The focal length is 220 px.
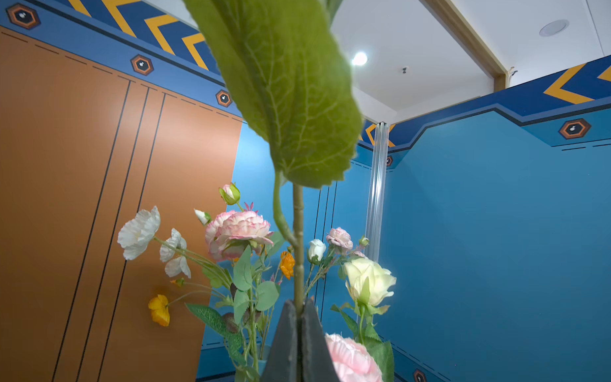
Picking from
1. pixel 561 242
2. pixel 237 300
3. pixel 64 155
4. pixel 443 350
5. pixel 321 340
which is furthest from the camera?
pixel 443 350

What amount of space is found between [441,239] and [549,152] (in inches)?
12.93

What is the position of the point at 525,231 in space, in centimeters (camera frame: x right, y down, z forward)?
(54.0, 9.2, 56.4)

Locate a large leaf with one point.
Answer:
[281,87]

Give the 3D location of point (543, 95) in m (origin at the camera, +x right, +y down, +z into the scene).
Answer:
(0.607, -0.228, 0.578)

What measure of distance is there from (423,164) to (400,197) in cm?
13.8

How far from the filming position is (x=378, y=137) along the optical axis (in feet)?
3.195

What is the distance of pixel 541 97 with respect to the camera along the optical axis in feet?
1.904

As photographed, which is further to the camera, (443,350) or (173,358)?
(443,350)

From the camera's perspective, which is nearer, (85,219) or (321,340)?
(321,340)

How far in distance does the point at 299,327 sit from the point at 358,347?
0.176 m

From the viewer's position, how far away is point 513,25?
67.17 inches

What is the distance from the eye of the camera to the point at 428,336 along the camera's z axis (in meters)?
0.704

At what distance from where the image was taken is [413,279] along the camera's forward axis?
30.48 inches

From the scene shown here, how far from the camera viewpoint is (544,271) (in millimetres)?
528

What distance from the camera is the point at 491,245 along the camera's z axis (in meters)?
0.613

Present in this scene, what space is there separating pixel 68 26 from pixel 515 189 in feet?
3.657

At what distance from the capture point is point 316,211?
0.807 meters
